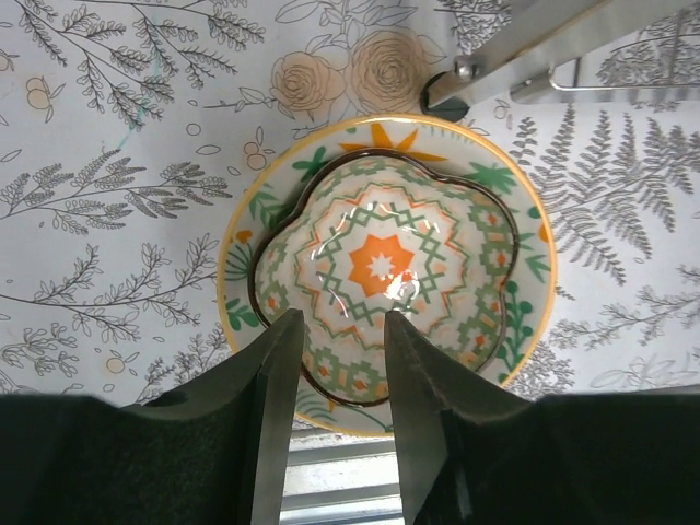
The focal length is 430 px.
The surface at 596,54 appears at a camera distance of 0.204 metres.
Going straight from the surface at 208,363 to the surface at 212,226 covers 0.074 metres.
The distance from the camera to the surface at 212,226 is 0.211 metres.
